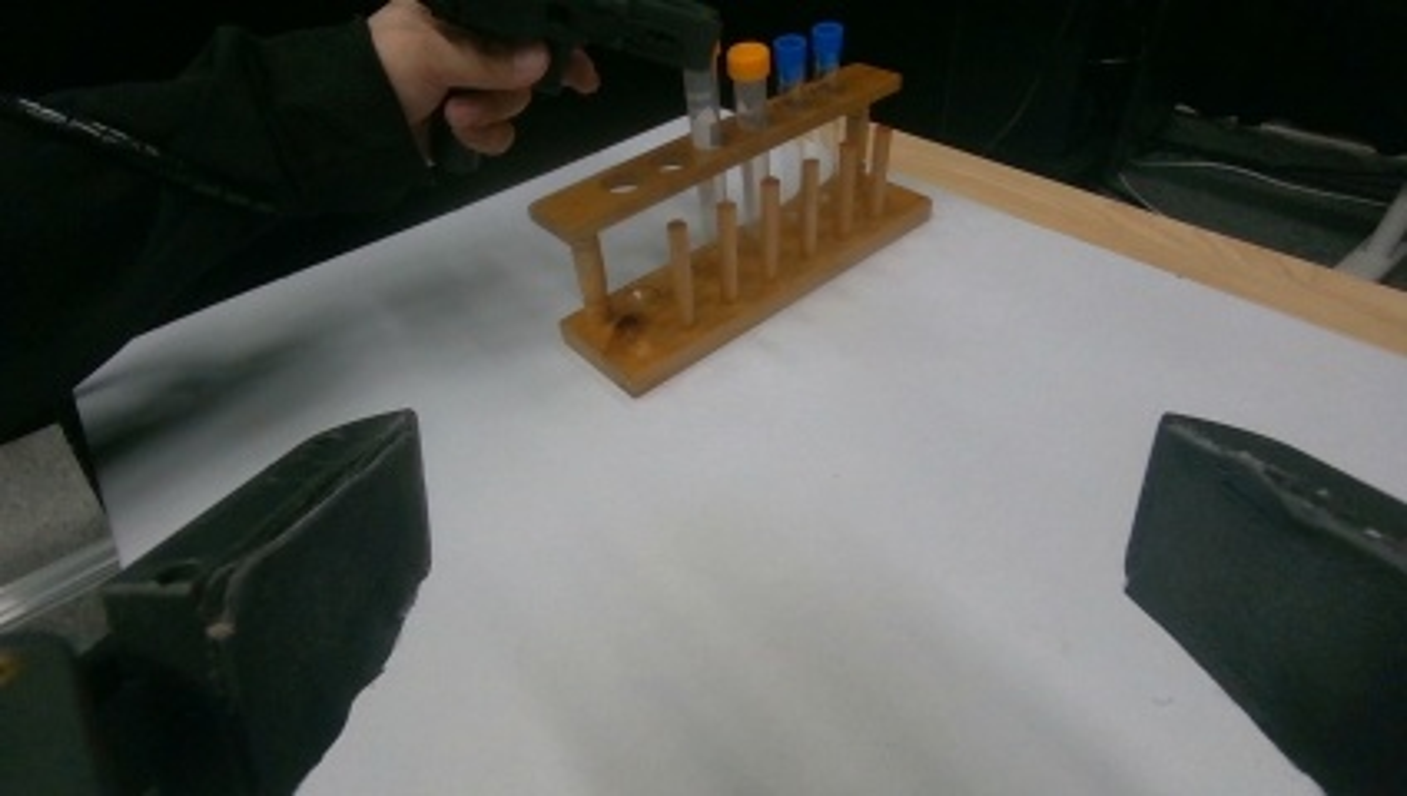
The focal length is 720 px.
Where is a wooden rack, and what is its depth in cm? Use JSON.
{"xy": [648, 326], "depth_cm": 38.0}
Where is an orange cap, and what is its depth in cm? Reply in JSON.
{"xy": [748, 58], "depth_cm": 35.6}
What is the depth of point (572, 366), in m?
0.383
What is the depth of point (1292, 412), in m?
0.319
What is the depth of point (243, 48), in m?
0.302
